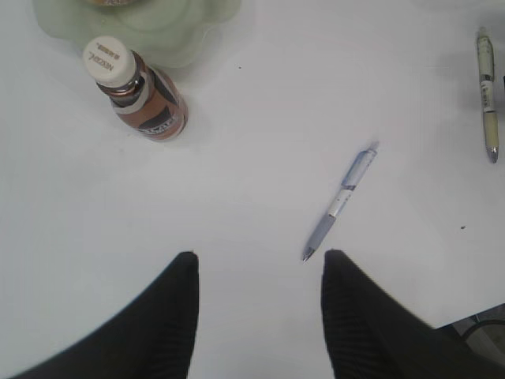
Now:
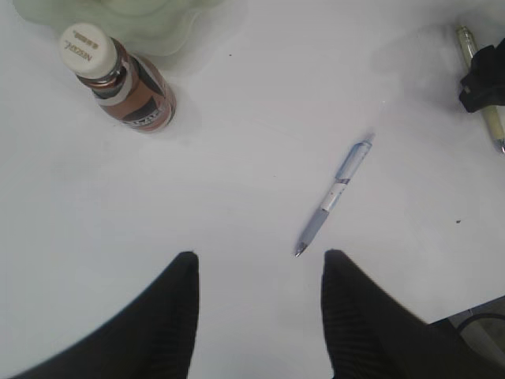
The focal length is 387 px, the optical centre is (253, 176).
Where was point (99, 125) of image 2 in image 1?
[115, 133]
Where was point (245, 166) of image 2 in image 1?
[254, 173]
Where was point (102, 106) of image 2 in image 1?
[119, 114]
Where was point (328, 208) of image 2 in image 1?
[335, 213]
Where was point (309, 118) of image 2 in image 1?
[316, 128]
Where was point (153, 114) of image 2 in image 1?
[167, 123]
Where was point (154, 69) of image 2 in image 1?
[169, 81]
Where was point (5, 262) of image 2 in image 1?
[22, 264]
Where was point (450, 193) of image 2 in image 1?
[454, 200]
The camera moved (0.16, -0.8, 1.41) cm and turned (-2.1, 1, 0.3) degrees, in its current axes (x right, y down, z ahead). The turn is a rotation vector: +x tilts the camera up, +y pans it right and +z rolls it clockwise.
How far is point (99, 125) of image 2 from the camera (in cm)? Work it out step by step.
In image 1: (115, 133)
Lens distortion: small
Without the rotation = (115, 133) rotated by (2.1, -1, -0.3) degrees = (106, 119)
Disparity in x = 106 - 99 = 7 px, too small to triangulate
Depth: about 40.6 cm
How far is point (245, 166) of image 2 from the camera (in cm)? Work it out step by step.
In image 1: (254, 173)
Lens distortion: small
Without the rotation = (254, 173) rotated by (2.1, -1, -0.3) degrees = (247, 159)
Disparity in y = 159 - 166 = -7 px, too small to triangulate
Depth: about 40.6 cm
